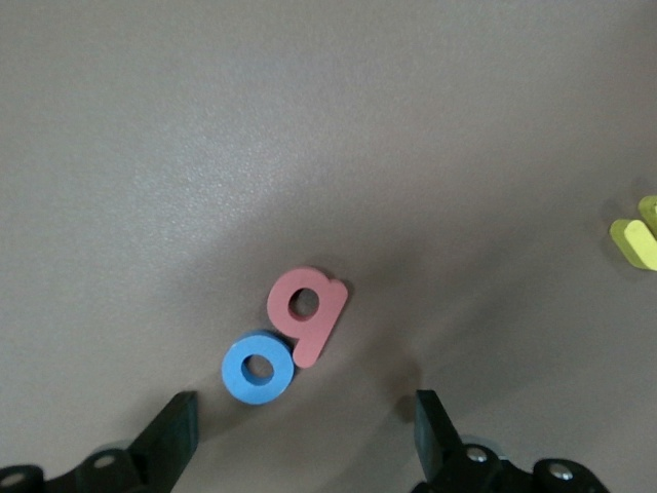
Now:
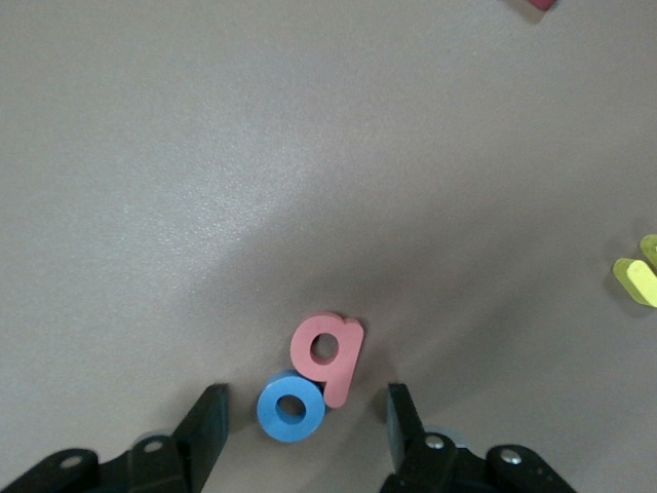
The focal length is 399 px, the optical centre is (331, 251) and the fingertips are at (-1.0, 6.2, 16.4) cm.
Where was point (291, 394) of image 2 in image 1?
[258, 354]
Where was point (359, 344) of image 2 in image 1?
[342, 305]
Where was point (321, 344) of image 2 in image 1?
[301, 300]
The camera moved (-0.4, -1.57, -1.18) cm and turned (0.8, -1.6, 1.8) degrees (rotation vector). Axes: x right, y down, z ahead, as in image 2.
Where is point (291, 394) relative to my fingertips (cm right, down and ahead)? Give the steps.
In image 1: (258, 354)
Lens distortion: small
With the camera's turn undone = (258, 354) rotated by (-0.8, 1.6, -1.8) degrees = (273, 362)
Parallax in y = 362 - 394 = -32 px
Pixels from centre = 362 - 251 = 111 px
Depth = (focal length × move down - pixels from centre × move ahead) / parallax = (399 × (-1.57) - 111 × (-1.18)) / (-32) = (-626.43 - (-130.98)) / (-32) = -495.45 / (-32) = 15.5 cm
Right of the camera = (x - centre x) × depth / focal length = (291 - 331) × 15.5 / 399 = -1.6 cm
Down from the camera = (y - centre y) × depth / focal length = (394 - 251) × 15.5 / 399 = 5.6 cm
From the fingertips = (right, down, depth) - fingertips = (-1.6, 5.6, 15.5) - (-1.0, 6.2, 16.4) = (-0.6, -0.6, -0.9) cm
Between the fingers? yes
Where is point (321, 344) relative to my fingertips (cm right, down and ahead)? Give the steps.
In image 1: (301, 300)
Lens distortion: small
With the camera's turn undone = (301, 300) rotated by (-0.8, 1.6, -1.8) degrees = (314, 306)
Parallax in y = 306 - 344 = -38 px
Pixels from centre = 306 - 251 = 55 px
Depth = (focal length × move down - pixels from centre × move ahead) / parallax = (399 × (-1.57) - 55 × (-1.18)) / (-38) = (-626.43 - (-64.9)) / (-38) = -561.53 / (-38) = 14.8 cm
Right of the camera = (x - centre x) × depth / focal length = (321 - 331) × 14.8 / 399 = -0.4 cm
Down from the camera = (y - centre y) × depth / focal length = (344 - 251) × 14.8 / 399 = 3.4 cm
From the fingertips = (right, down, depth) - fingertips = (-0.4, 3.4, 14.8) - (-1.0, 6.2, 16.4) = (0.6, -2.8, -1.6) cm
Between the fingers? no
